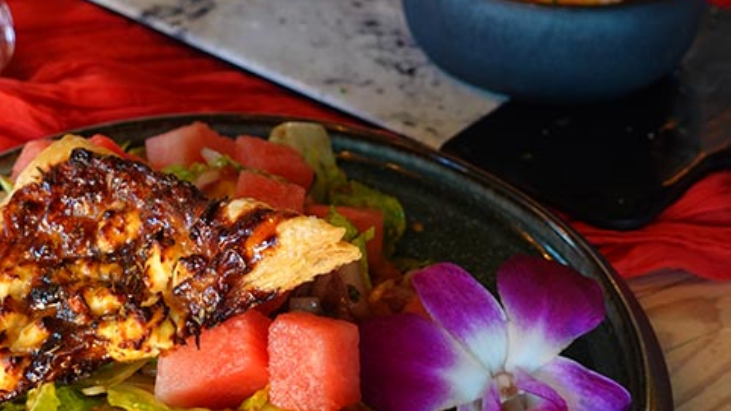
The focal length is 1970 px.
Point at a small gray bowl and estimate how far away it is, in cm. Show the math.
Pixel: (543, 37)
Opposite edges: (407, 18), (683, 55)
Apparent span = sqrt((683 - 407)^2 + (55 - 18)^2) = 278 px
Real span ≈ 10.6 cm
Distance from the camera = focal length * real span / apparent span = 1970 * 10.6 / 278 = 75.1 cm
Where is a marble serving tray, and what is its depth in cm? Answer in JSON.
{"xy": [278, 29], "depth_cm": 82.9}
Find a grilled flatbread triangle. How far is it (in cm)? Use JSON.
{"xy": [75, 285], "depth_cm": 61.3}
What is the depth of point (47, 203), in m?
0.616
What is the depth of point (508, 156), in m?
0.741
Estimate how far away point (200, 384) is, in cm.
60.5
